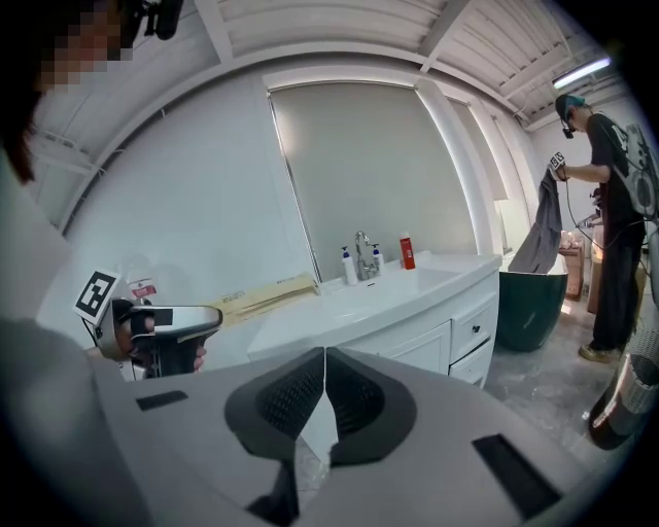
How far is the spot at pixel x=333, y=277 from me, looking through this camera? No need to be exact. Use a full sentence.
=> From the lens, the spot at pixel x=333, y=277 is about 1016 millimetres away.
As seen in the photo, which lies farther from the camera: the spot at pixel x=456, y=190 or the spot at pixel x=325, y=123? Use a full sentence.
=> Checking the spot at pixel x=456, y=190 against the spot at pixel x=325, y=123, the farther from the camera turns out to be the spot at pixel x=456, y=190.
Depth check: which is nearer the camera, the spot at pixel x=245, y=252 or the spot at pixel x=286, y=372? Use a full sentence.
=> Comparing the spot at pixel x=245, y=252 with the spot at pixel x=286, y=372, the nearer to the camera is the spot at pixel x=286, y=372.
depth from camera for the spot at pixel x=381, y=251
No need to be exact. Use a full sentence.
=> The spot at pixel x=381, y=251 has a depth from the camera of 1053 millimetres.
